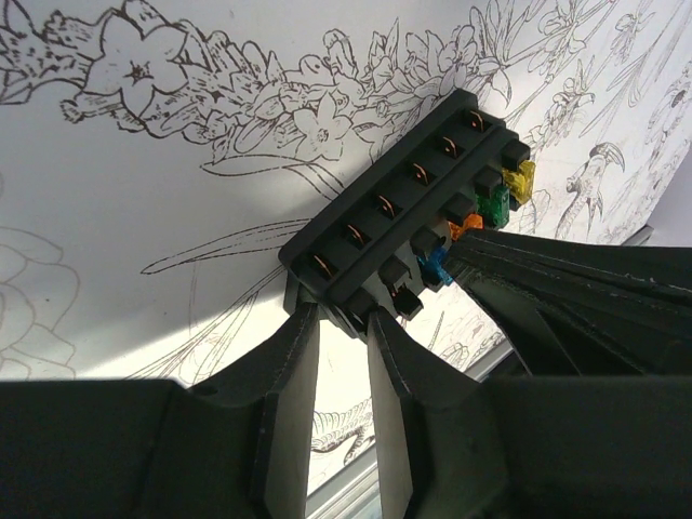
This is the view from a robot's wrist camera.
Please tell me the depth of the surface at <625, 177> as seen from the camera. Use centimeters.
38.2 centimeters.

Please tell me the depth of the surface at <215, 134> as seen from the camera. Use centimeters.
10.6 centimeters.

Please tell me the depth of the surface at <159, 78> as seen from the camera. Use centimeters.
9.1 centimeters.

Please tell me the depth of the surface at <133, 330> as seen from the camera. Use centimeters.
12.1 centimeters.

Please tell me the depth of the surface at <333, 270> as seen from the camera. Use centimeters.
13.9 centimeters.

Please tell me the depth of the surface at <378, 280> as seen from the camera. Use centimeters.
14.0 centimeters.

